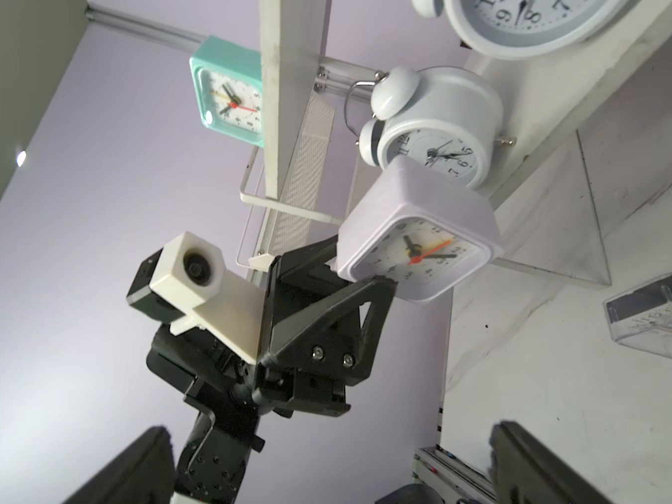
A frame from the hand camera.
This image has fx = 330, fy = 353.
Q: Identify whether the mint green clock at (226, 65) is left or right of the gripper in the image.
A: The answer is left.
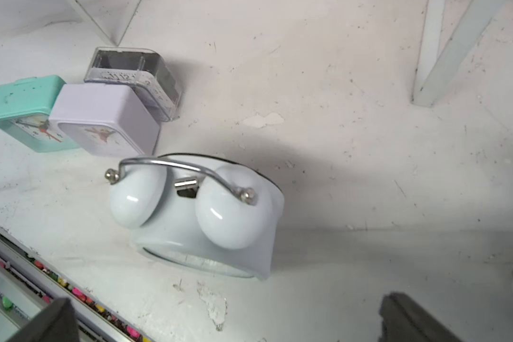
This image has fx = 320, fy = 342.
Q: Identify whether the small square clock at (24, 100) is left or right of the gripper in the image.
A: The answer is left.
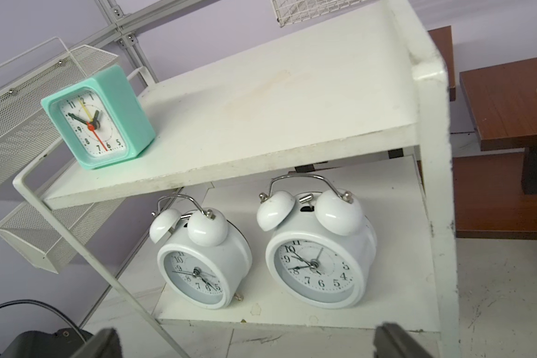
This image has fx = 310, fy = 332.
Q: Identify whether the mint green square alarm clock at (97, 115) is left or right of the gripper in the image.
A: The answer is left.
